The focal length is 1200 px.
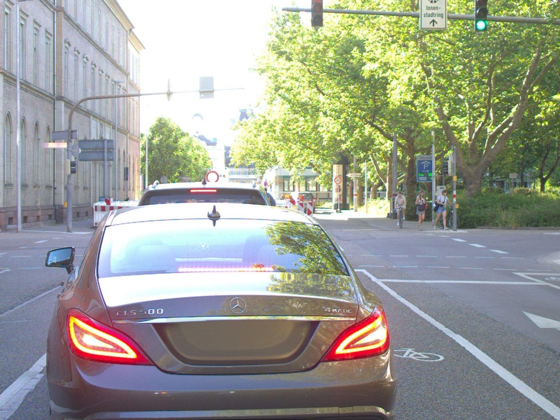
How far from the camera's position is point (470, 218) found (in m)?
51.6

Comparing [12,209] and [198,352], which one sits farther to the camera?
[12,209]

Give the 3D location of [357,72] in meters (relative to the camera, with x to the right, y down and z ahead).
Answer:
(4.29, -7.62, 66.81)

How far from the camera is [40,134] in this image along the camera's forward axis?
164ft

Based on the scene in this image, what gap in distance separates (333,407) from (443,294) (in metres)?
13.0

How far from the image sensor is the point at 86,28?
60982mm

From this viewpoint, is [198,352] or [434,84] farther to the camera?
[434,84]

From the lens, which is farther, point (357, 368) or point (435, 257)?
point (435, 257)

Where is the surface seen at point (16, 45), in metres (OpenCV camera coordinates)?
(-10.20, -6.34, 46.32)

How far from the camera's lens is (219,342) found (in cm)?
569

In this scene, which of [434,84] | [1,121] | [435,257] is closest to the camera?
[435,257]

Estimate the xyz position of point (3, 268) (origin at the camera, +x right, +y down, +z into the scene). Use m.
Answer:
(-5.66, 1.19, 24.44)

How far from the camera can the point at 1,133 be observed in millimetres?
44095

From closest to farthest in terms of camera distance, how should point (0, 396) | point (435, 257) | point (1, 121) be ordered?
point (0, 396) → point (435, 257) → point (1, 121)

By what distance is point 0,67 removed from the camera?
4393 centimetres

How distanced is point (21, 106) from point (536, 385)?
38.9 metres

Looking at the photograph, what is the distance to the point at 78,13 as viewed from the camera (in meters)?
57.7

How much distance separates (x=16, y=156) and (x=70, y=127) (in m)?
11.0

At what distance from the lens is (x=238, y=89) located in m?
47.8

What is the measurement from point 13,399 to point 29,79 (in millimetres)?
36809

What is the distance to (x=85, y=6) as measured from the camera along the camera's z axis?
60.7 m

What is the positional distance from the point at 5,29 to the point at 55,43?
9701 mm

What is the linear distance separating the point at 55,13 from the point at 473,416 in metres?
48.0
